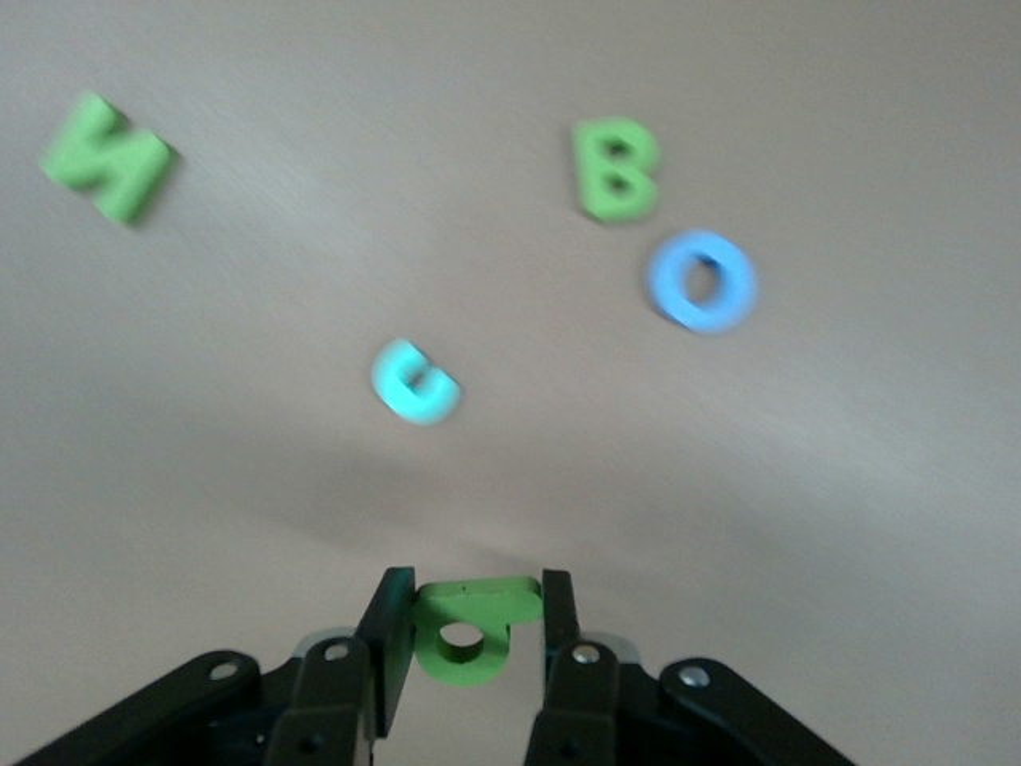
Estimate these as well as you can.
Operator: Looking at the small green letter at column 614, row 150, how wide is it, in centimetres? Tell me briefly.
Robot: Around 3 cm across.
